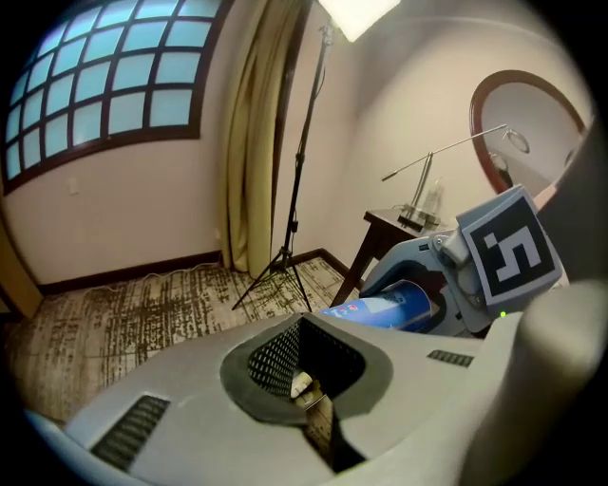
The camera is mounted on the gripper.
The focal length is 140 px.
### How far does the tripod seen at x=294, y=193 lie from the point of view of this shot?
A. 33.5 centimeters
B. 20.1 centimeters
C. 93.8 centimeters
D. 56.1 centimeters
D. 56.1 centimeters

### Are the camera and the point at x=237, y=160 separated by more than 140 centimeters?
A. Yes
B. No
B. No

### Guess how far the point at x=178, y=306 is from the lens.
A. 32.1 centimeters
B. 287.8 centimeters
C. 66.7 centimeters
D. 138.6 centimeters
C. 66.7 centimeters

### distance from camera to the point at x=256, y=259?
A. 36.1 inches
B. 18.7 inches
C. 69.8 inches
A. 36.1 inches

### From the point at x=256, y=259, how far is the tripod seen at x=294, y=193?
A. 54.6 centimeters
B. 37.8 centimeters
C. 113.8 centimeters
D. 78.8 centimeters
A. 54.6 centimeters

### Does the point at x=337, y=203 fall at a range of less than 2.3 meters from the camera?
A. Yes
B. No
A. Yes

